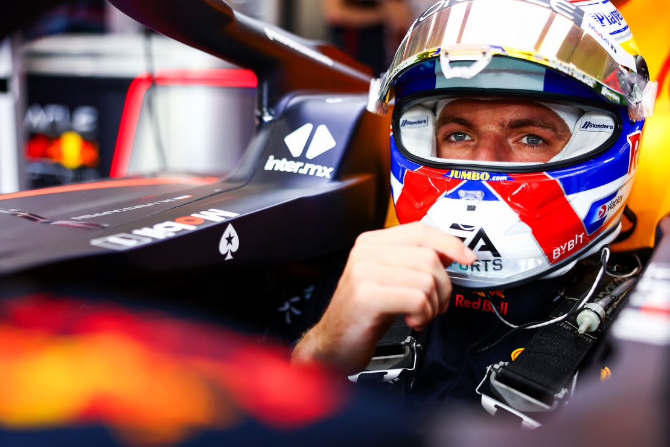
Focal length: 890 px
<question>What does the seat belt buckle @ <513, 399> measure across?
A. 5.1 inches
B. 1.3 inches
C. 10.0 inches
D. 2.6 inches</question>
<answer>D. 2.6 inches</answer>
